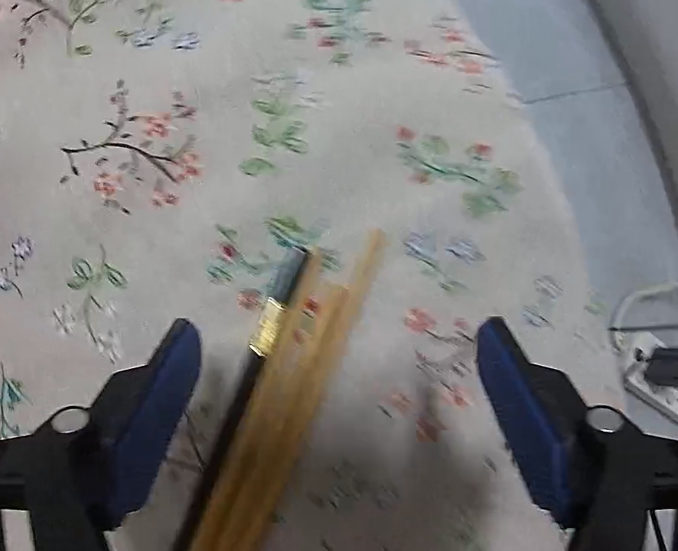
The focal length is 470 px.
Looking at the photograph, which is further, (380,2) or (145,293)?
(380,2)

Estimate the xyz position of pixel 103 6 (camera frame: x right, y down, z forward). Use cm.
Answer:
(-10.1, -11.0, 15.7)

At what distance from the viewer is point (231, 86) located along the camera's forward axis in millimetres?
172

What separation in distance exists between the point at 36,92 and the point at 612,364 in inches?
11.40

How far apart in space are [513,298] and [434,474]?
0.081 m

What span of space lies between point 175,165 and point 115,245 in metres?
0.037

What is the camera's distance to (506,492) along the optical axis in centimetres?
18.8

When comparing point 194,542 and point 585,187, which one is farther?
point 585,187

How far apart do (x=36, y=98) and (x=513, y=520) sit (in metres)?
0.277

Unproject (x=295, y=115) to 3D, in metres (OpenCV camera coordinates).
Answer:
(-0.017, -0.062, 0.177)

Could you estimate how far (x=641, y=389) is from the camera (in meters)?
0.495

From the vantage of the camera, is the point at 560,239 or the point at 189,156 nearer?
the point at 189,156

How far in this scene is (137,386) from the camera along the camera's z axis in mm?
86

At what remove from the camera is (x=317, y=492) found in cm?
17.1

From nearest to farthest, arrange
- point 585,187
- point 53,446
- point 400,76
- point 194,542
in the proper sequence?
1. point 53,446
2. point 194,542
3. point 400,76
4. point 585,187

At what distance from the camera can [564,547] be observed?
194 mm

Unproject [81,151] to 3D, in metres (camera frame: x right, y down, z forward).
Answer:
(-0.100, -0.045, 0.158)

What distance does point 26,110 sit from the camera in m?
0.152

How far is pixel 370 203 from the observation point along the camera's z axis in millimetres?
181

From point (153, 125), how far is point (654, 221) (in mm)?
648

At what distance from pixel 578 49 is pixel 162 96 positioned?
1.999 ft

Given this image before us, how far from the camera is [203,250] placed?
0.166 meters

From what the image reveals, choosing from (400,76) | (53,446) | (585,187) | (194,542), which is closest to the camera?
(53,446)
